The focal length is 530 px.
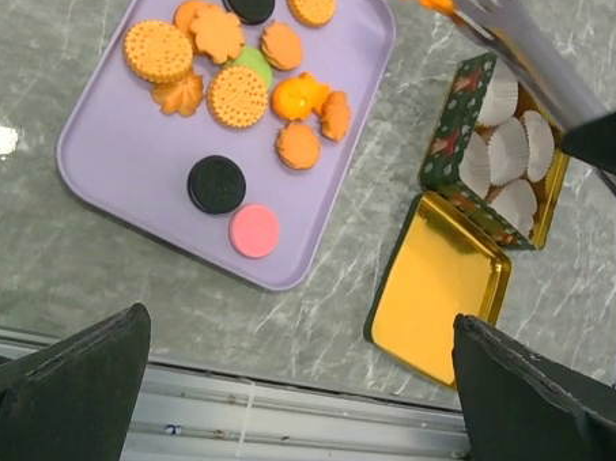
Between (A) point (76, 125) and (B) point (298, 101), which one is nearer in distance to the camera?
(A) point (76, 125)

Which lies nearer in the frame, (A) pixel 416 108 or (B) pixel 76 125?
(B) pixel 76 125

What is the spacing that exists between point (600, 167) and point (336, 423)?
12.54 inches

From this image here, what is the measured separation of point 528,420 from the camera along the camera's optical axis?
93mm

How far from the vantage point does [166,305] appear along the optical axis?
40.9cm

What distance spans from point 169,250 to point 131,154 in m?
0.08

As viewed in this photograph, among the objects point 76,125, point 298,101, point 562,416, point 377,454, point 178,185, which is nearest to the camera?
point 562,416

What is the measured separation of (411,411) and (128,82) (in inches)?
16.23

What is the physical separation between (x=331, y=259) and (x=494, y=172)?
233 mm

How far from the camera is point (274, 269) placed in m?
0.46

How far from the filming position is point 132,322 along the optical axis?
13.8 cm

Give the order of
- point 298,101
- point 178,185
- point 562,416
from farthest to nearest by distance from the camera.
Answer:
point 298,101, point 178,185, point 562,416

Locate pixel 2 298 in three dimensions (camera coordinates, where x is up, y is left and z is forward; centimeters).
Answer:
(-4.5, 20.0, 34.8)

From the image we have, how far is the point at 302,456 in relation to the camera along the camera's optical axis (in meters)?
0.47

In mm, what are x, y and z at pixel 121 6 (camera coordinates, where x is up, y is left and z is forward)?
(164, 136, 399)

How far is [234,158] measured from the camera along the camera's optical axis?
44.2 cm

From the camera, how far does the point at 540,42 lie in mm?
373

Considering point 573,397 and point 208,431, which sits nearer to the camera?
point 573,397

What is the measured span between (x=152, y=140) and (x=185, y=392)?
195mm

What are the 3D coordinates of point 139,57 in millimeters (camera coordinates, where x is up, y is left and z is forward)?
(122, 120, 386)

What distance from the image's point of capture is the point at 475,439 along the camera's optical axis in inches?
4.89

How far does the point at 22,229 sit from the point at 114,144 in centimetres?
8.6

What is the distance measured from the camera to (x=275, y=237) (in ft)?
1.49
